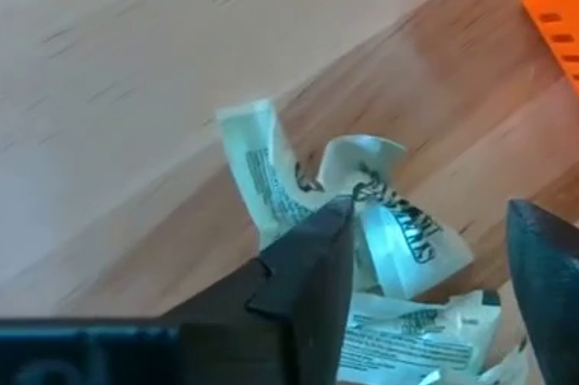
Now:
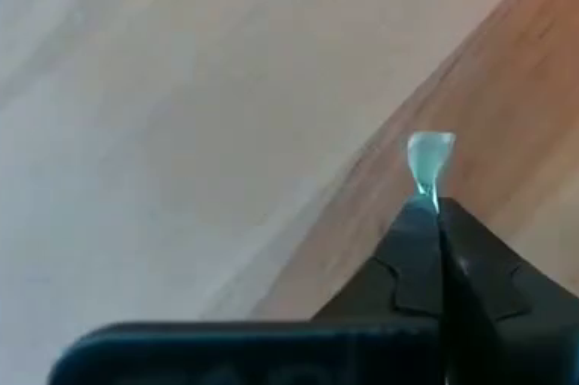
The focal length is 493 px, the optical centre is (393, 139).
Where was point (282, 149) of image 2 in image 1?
[238, 62]
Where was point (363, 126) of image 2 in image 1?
[313, 59]
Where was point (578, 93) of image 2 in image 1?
[490, 75]
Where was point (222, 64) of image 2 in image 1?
out of view
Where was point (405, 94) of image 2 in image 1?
[355, 41]
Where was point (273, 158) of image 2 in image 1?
[228, 68]
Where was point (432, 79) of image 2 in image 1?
[379, 34]
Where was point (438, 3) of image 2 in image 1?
out of view
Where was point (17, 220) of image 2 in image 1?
out of view
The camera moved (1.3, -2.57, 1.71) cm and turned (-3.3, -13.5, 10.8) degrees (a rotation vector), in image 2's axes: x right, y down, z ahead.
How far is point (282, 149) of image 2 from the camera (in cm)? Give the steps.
Same point in image 1: (238, 62)
Lens distortion: small
Without the rotation = (238, 62) rotated by (3.3, 13.5, -10.8) degrees = (344, 56)
Shift in y = 56 - 149 = -93 px
Pixels from centre = 56 - 139 = -83 px
Depth = (focal length * move down - pixels from centre * move ahead) / shift = (493 * (-2.57) - (-83) * 1.71) / (-93) = (-1267.01 - (-141.93)) / (-93) = -1125.08 / (-93) = 12.1 cm
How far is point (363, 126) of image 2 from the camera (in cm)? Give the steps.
Same point in image 1: (313, 59)
Lens distortion: small
Without the rotation = (313, 59) rotated by (3.3, 13.5, -10.8) degrees = (413, 36)
Shift in y = 36 - 126 = -90 px
Pixels from centre = 36 - 139 = -103 px
Depth = (focal length * move down - pixels from centre * move ahead) / shift = (493 * (-2.57) - (-103) * 1.71) / (-90) = (-1267.01 - (-176.13)) / (-90) = -1090.88 / (-90) = 12.1 cm
